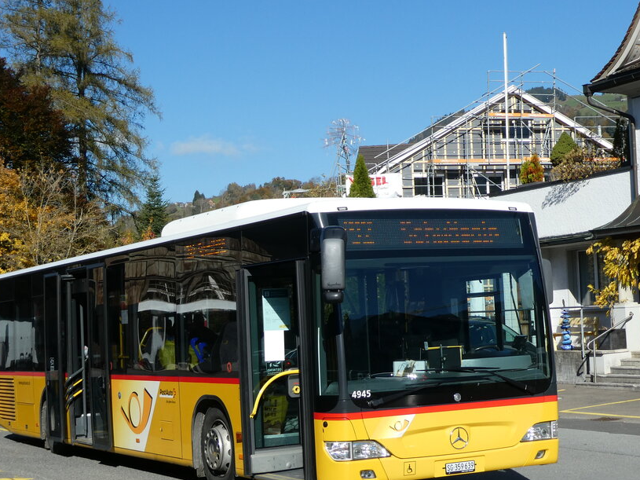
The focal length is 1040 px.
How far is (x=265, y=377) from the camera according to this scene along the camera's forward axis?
10.3 m

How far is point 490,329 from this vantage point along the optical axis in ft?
31.9

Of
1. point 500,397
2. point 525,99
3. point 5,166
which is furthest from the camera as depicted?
point 525,99

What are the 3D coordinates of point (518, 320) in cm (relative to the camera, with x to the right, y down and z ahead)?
(189, 77, 987)

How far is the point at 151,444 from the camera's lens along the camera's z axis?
12.5 metres

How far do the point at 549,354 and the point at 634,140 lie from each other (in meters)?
18.9

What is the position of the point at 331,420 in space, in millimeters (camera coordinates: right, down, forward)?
(103, 1575, 9074)

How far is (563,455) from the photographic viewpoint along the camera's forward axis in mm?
13765

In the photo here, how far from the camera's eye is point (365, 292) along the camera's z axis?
9.35m

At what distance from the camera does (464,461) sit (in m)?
9.45

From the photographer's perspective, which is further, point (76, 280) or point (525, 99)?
point (525, 99)

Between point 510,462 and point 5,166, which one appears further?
point 5,166

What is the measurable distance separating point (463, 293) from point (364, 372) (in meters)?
1.30

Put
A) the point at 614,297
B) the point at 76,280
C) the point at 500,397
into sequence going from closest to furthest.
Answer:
the point at 500,397, the point at 76,280, the point at 614,297

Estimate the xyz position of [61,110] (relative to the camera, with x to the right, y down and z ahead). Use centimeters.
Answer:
(-1342, -672, 5463)

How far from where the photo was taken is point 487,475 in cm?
1197

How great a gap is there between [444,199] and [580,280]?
70.9 ft

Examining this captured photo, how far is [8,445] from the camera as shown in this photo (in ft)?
58.3

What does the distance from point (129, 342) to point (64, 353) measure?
2.57 meters

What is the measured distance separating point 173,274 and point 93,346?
110 inches

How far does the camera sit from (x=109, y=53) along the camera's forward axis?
2195 inches

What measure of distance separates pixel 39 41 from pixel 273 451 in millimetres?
49047

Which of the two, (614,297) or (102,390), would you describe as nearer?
(102,390)
